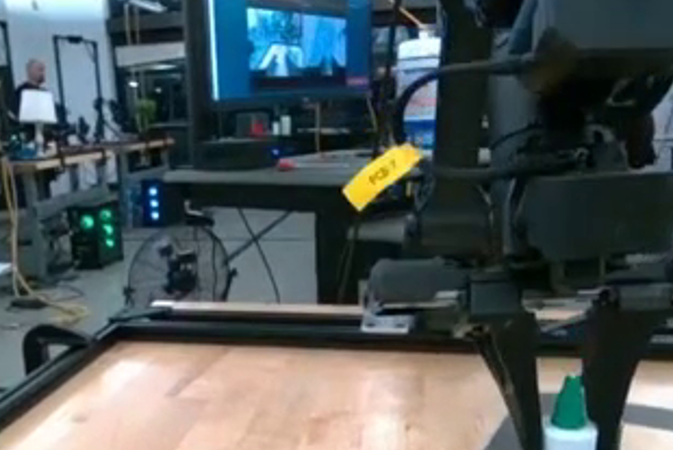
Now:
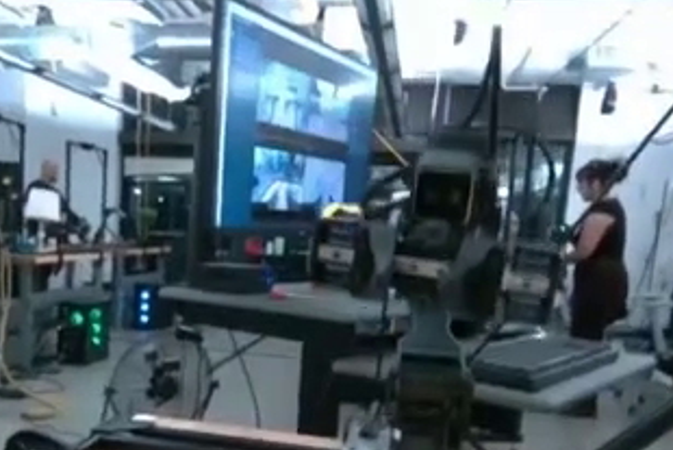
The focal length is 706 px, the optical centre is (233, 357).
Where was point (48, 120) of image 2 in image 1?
[31, 15]
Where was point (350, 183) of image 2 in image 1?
[353, 41]
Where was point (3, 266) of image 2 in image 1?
[5, 176]
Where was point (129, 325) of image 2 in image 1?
[140, 223]
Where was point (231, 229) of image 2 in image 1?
[230, 102]
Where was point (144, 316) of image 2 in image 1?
[154, 212]
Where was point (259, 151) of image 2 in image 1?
[252, 12]
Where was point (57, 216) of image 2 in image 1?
[53, 118]
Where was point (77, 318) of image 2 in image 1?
[87, 222]
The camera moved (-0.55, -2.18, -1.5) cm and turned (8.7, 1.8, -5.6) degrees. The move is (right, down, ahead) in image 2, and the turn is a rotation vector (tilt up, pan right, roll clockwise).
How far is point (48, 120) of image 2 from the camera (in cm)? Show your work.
In image 1: (31, 15)
Lens distortion: small
Corrected for the turn = (31, 15) rotated by (-8.7, -1.8, 5.6) degrees = (47, 119)
Disparity in x = 47 - 48 = -1 px, too small to triangulate
Depth by eye: about 533.5 cm
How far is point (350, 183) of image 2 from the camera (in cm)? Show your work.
In image 1: (353, 41)
Lens distortion: small
Corrected for the turn = (353, 41) rotated by (-8.7, -1.8, 5.6) degrees = (348, 175)
Disparity in y = 175 - 183 = -8 px, too small to triangulate
Depth by eye: about 192.3 cm
